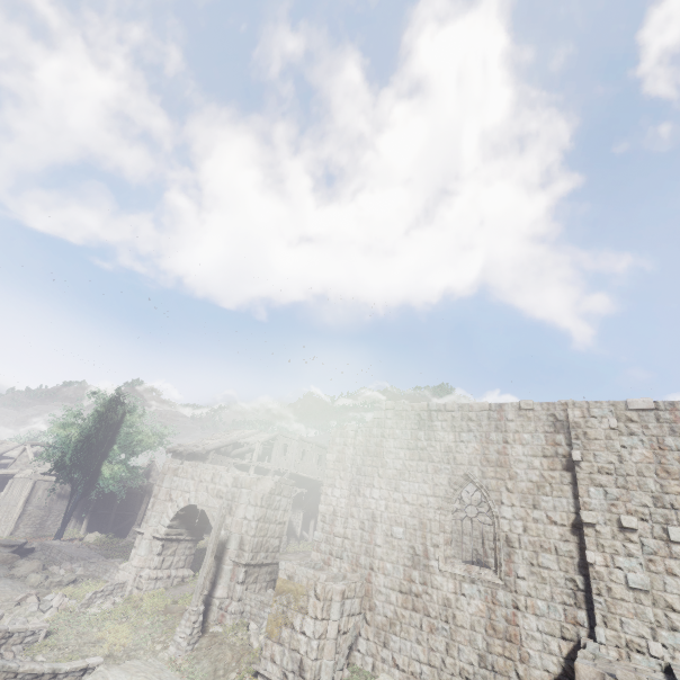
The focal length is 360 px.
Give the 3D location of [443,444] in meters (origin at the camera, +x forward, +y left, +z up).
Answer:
(14.57, -4.15, -4.28)

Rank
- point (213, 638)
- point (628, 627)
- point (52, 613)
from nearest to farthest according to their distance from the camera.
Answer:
1. point (628, 627)
2. point (213, 638)
3. point (52, 613)

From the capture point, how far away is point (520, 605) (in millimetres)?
11182

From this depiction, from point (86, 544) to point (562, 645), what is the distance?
34.4 meters

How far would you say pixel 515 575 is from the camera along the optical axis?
11.6 metres

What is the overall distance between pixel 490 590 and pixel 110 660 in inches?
535

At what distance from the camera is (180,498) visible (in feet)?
62.9

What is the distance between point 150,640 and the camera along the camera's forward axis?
546 inches

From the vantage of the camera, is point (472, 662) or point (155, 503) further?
point (155, 503)

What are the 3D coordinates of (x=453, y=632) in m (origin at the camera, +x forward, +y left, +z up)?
(11.71, -3.65, -9.49)

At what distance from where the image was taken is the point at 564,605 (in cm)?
1065

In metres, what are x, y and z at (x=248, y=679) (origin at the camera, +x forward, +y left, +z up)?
(12.04, 3.05, -11.38)

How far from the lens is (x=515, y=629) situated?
433 inches

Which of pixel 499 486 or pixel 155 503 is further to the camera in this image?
pixel 155 503

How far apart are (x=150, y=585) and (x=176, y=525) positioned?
2733 millimetres

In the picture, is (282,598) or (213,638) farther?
(213,638)

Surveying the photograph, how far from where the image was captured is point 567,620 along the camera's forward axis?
412 inches

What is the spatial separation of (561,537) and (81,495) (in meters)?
36.7

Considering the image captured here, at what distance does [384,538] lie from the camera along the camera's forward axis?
46.3ft

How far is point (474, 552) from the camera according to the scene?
67.5ft

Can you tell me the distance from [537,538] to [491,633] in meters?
3.18

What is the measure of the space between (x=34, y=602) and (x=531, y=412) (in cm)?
2289

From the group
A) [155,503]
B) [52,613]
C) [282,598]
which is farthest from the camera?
[155,503]
